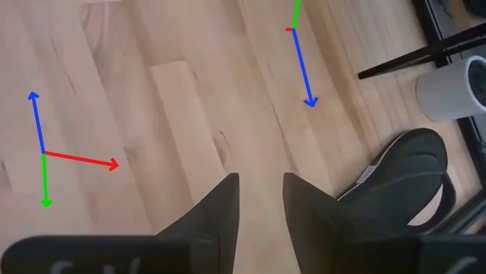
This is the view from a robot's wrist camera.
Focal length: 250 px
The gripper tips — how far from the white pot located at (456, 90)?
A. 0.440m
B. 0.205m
A. 0.440m

